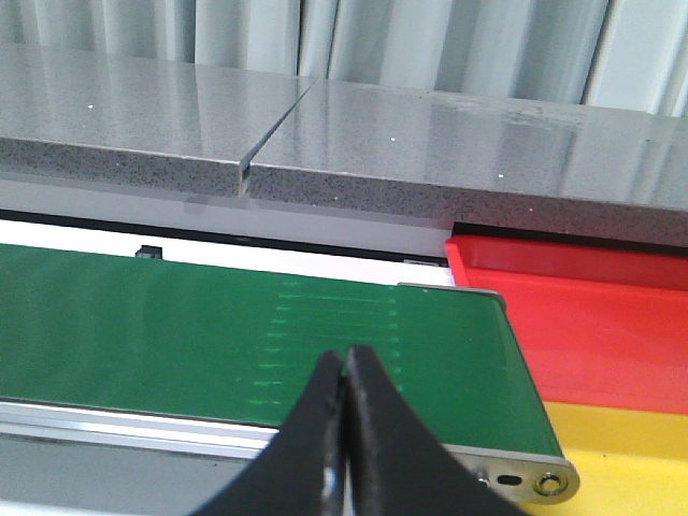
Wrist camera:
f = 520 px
front-most of the point at <568, 19>, the point at <526, 302> - The point at <526, 302>
the point at <292, 17> observed depth - 105.9 centimeters
depth reading for the point at <615, 48> - 103.0 centimeters
lens-to-point at <543, 17> distance - 105.2 centimeters
the point at <299, 390> observed depth - 27.6 centimeters
the point at <103, 255> camera depth - 38.6 centimeters
